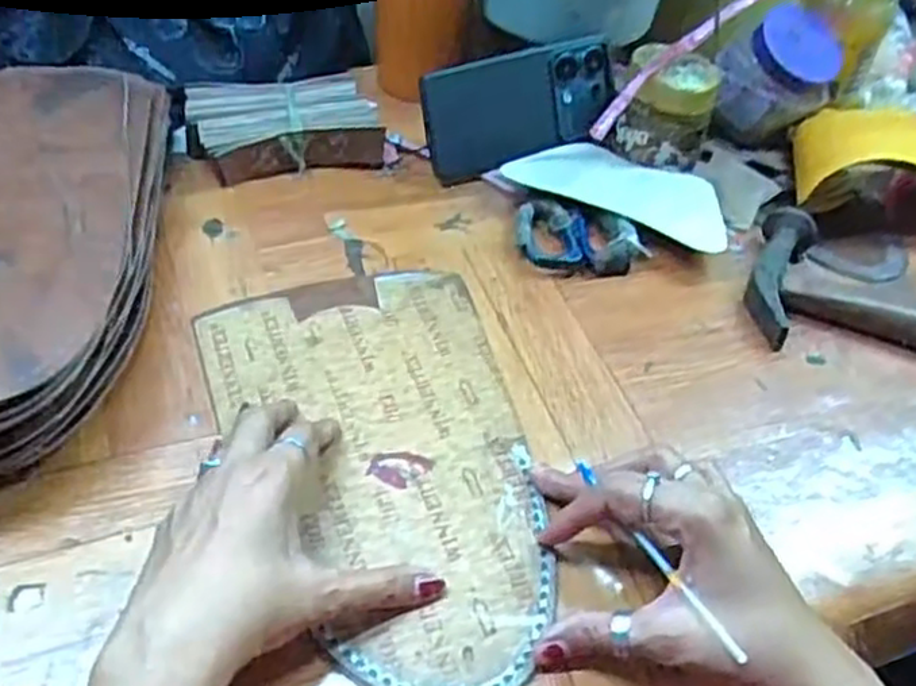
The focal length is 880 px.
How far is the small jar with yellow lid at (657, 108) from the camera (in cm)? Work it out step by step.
Edge pixels: (666, 44), (633, 162)
Real size across the line of sight ~ 9.1 cm
Size in the image = sqrt((666 - 633)**2 + (162 - 44)**2) = 123 px
Depth = focal length * real size / size in the image = 880 * 9.1 / 123 = 65.1 cm
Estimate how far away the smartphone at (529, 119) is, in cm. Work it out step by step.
Edge pixels: (424, 132), (613, 85)
Real size across the line of sight ~ 14.4 cm
Size in the image = sqrt((613 - 424)**2 + (132 - 85)**2) = 195 px
Depth = focal length * real size / size in the image = 880 * 14.4 / 195 = 65.0 cm
